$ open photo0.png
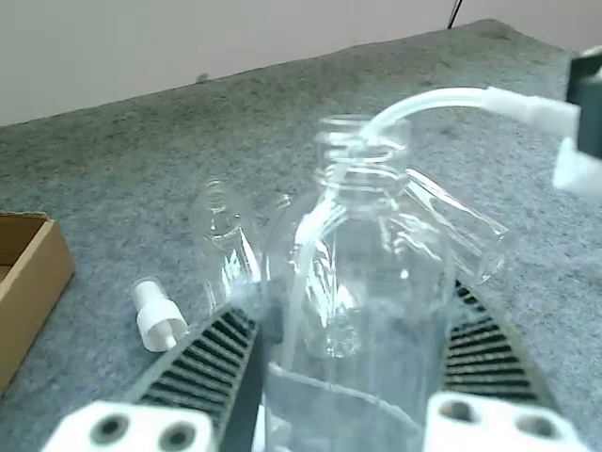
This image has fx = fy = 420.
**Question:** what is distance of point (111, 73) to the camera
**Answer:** about 16.3 inches

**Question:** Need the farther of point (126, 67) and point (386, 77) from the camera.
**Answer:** point (386, 77)

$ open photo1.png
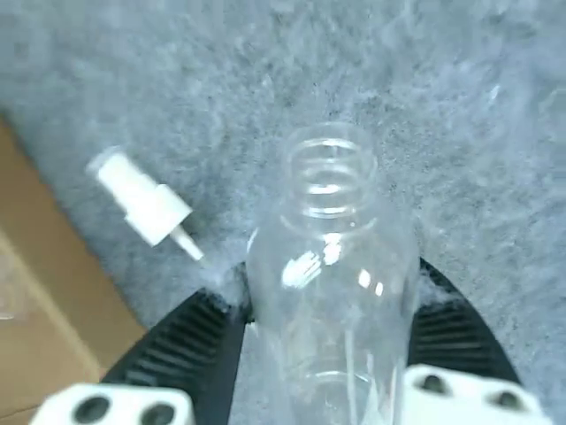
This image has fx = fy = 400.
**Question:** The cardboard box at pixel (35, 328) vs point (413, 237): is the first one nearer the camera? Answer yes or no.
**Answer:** no

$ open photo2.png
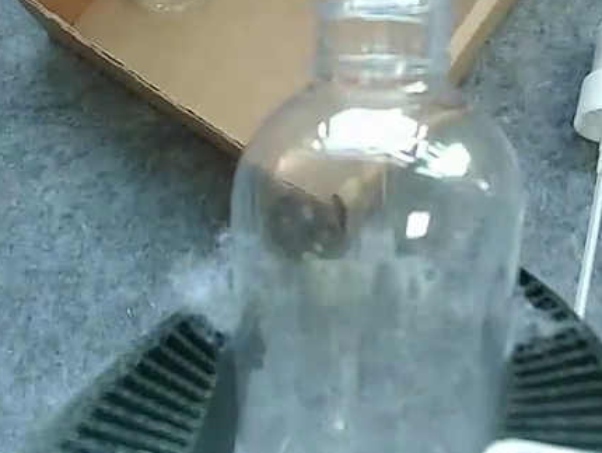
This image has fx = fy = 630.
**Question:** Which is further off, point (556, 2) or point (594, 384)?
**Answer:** point (556, 2)

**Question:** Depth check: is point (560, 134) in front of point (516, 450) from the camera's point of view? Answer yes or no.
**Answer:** no

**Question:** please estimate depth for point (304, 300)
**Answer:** about 4.3 inches

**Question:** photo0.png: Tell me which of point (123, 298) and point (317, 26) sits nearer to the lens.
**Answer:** point (123, 298)

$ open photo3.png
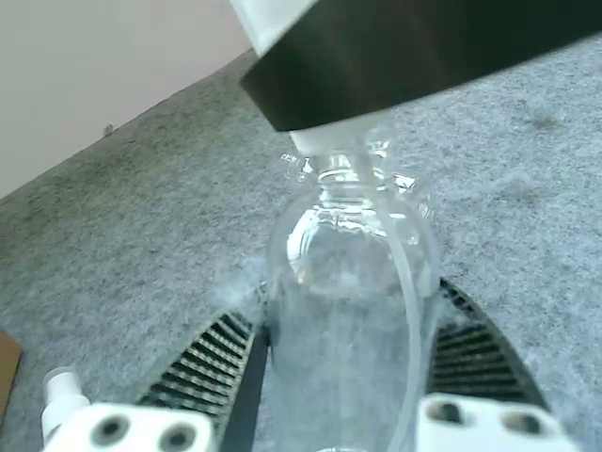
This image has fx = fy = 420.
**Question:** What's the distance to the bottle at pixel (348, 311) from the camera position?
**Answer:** about 4.4 inches

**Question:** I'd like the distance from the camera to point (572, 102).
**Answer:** about 13.0 inches

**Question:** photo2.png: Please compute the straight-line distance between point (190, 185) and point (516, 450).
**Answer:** about 6.6 inches

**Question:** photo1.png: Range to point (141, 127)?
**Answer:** about 6.5 inches

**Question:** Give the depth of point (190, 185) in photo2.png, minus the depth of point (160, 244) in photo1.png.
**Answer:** 1.6 inches

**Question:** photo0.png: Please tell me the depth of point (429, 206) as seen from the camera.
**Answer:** about 12.5 inches

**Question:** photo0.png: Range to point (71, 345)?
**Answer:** about 8.9 inches

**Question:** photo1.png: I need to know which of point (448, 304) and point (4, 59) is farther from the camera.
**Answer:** point (4, 59)

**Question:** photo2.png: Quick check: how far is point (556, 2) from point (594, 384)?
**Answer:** about 7.1 inches

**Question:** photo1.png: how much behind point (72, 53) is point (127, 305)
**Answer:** about 1.7 inches

